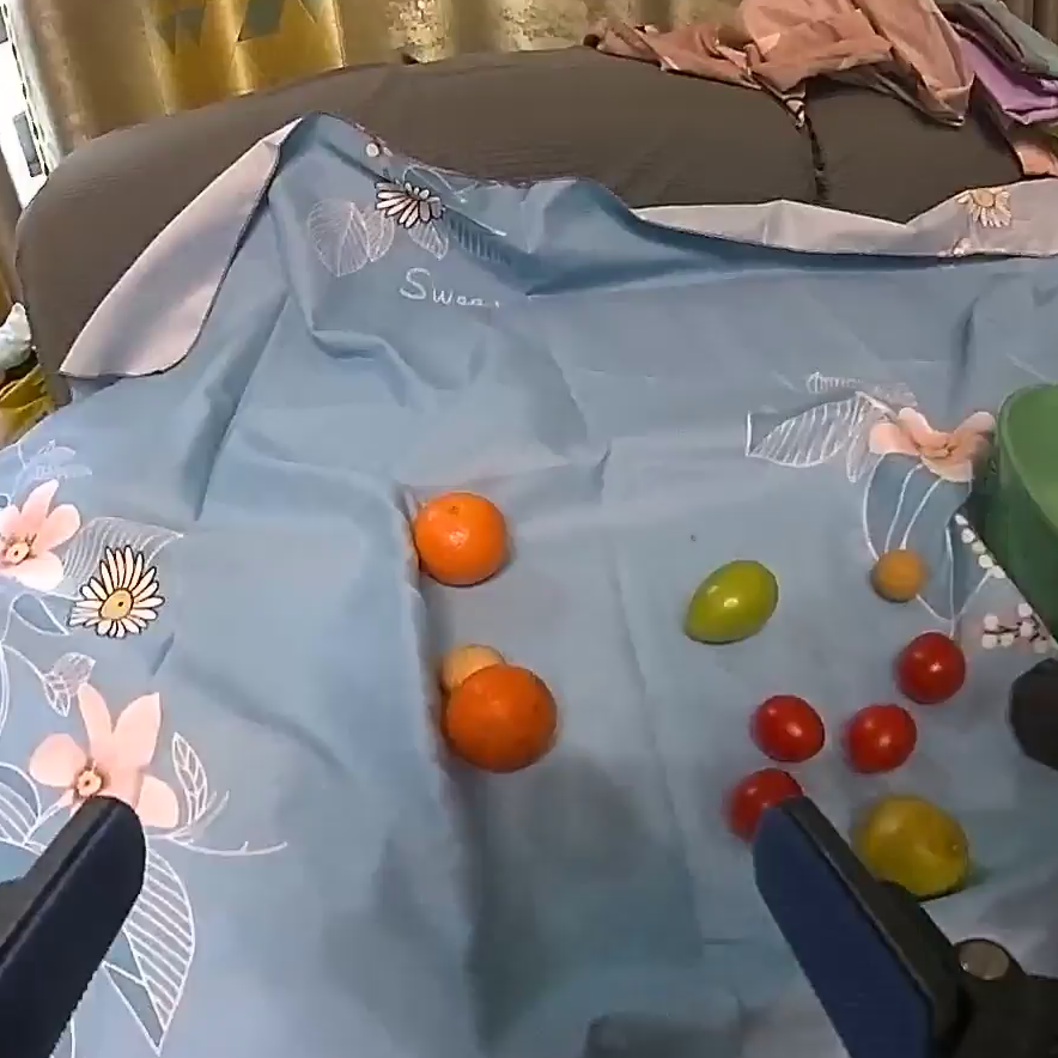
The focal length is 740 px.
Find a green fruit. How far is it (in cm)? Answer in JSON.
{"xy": [731, 603], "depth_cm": 30.2}
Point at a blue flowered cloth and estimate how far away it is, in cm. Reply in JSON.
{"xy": [426, 1057], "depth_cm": 20.1}
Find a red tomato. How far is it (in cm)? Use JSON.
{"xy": [785, 728], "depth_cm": 26.4}
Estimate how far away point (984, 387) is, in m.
0.410
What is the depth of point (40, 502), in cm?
42.1
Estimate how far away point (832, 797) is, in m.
0.256
